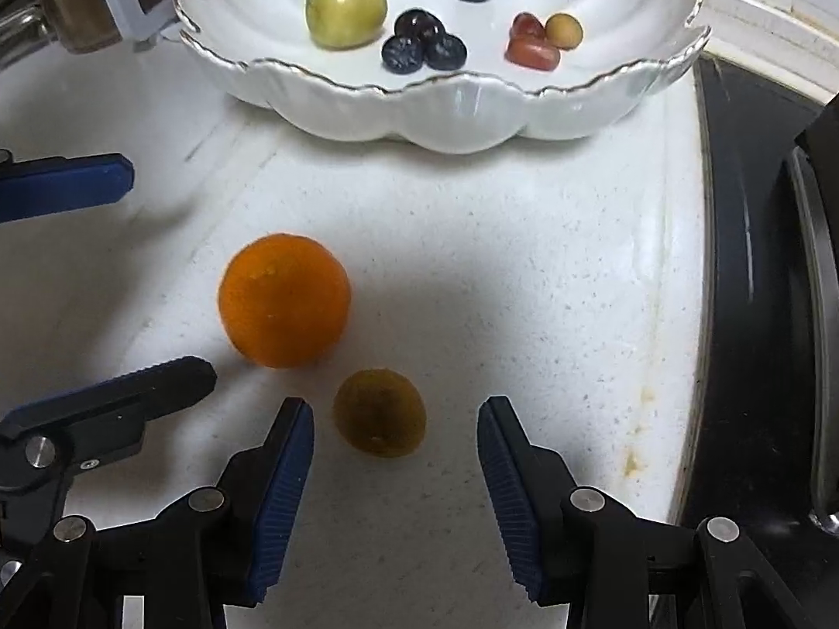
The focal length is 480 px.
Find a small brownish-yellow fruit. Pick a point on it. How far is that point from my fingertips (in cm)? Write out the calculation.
Where the fingertips would meet: at (399, 411), depth ~ 12.9 cm
Small brownish-yellow fruit: at (379, 412), depth ~ 13.2 cm
Ahead = object depth - fingertip depth = 13.2 - 12.9 = 0.3 cm
Right of the fingertips ~ -0.6 cm
Down from the fingertips ~ 0.1 cm
Total distance = sqrt(ahead**2 + right**2 + down**2) = sqrt(0.3**2 + (-0.6)**2 + 0.1**2) = 0.7 cm
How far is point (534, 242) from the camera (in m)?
0.186
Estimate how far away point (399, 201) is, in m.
0.203
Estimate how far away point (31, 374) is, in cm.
16.8
